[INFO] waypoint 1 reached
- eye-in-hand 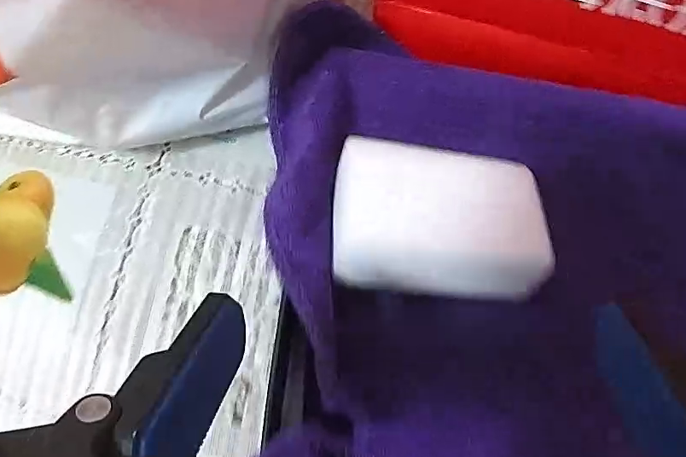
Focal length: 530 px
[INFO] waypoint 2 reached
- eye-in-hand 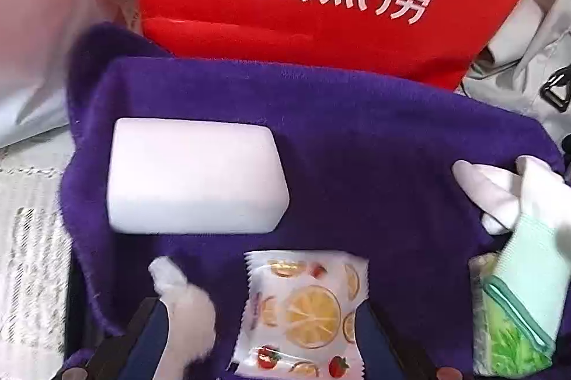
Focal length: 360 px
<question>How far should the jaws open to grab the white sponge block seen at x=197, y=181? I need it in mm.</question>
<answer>approx. 55 millimeters</answer>
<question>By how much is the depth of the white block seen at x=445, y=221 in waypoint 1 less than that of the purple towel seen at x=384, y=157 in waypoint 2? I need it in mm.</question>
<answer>31 millimeters</answer>
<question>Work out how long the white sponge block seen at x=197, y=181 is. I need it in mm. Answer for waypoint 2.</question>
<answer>approx. 81 millimeters</answer>
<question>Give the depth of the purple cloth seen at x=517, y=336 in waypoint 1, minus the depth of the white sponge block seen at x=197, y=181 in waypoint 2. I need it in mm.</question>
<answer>50 millimeters</answer>
